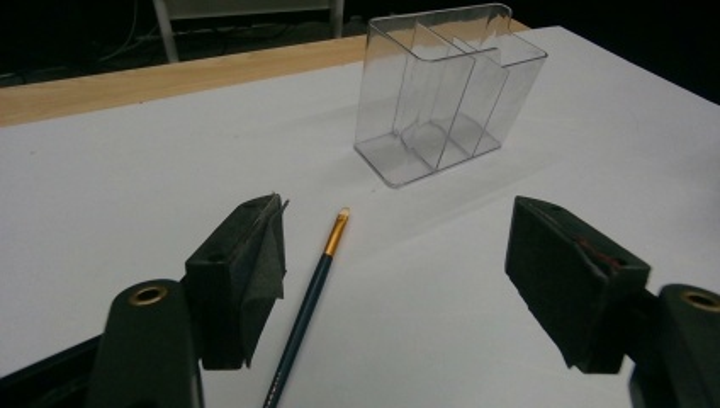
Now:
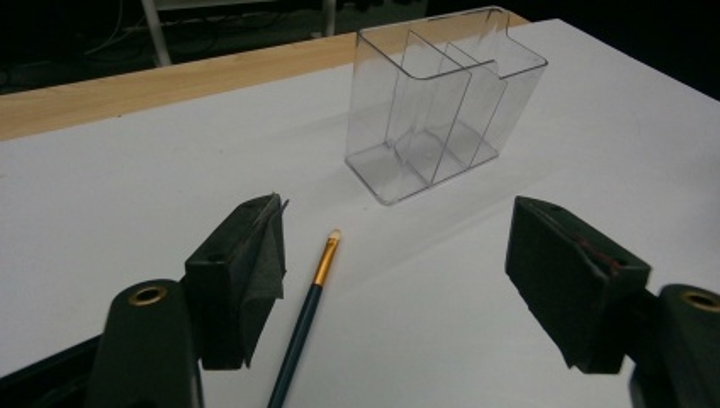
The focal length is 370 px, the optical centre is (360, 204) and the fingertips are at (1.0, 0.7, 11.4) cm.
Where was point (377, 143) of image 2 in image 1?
[385, 132]
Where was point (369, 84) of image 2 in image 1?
[378, 72]
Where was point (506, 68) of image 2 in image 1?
[508, 58]
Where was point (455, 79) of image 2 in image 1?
[460, 64]
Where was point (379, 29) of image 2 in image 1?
[389, 19]
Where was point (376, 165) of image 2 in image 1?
[383, 152]
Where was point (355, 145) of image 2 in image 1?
[364, 133]
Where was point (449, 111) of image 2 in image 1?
[452, 102]
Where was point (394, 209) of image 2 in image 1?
[401, 192]
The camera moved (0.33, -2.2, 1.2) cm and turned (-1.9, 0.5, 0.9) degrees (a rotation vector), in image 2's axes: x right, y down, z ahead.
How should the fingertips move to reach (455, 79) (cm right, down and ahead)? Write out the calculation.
In image 1: (460, 64)
Lens distortion: small
With the camera's turn undone = (460, 64) rotated by (1.9, -0.5, -0.9) degrees = (456, 49)
Disparity in y = 49 - 79 = -30 px
Pixels from centre = 49 - 204 = -155 px
Depth = (focal length * move down - pixels from centre * move ahead) / disparity = (370 * (-2.2) - (-155) * 1.2) / (-30) = (-814 - (-186)) / (-30) = -628 / (-30) = 20.9 cm
Right of the camera = (x - centre x) * depth / focal length = (455 - 360) * 20.9 / 370 = 5.4 cm
Down from the camera = (y - centre y) * depth / focal length = (79 - 204) * 20.9 / 370 = -7.1 cm
From the fingertips = (right, down, depth) - fingertips = (5.4, -7.1, 20.9) - (1.0, 0.7, 11.4) = (4.4, -7.8, 9.5) cm
If I closed now, would that point be between the fingertips? no
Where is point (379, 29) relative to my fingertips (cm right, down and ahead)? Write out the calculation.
In image 1: (389, 19)
Lens distortion: small
With the camera's turn undone = (389, 19) rotated by (1.9, -0.5, -0.9) degrees = (383, 3)
Disparity in y = 3 - 29 = -26 px
Pixels from centre = 3 - 204 = -201 px
Depth = (focal length * move down - pixels from centre * move ahead) / disparity = (370 * (-2.2) - (-201) * 1.2) / (-26) = (-814 - (-241.2)) / (-26) = -572.8 / (-26) = 22.0 cm
Right of the camera = (x - centre x) * depth / focal length = (379 - 360) * 22.0 / 370 = 1.1 cm
Down from the camera = (y - centre y) * depth / focal length = (29 - 204) * 22.0 / 370 = -10.4 cm
From the fingertips = (right, down, depth) - fingertips = (1.1, -10.4, 22.0) - (1.0, 0.7, 11.4) = (0.1, -11.1, 10.6) cm
If I closed now, would that point be between the fingertips? no
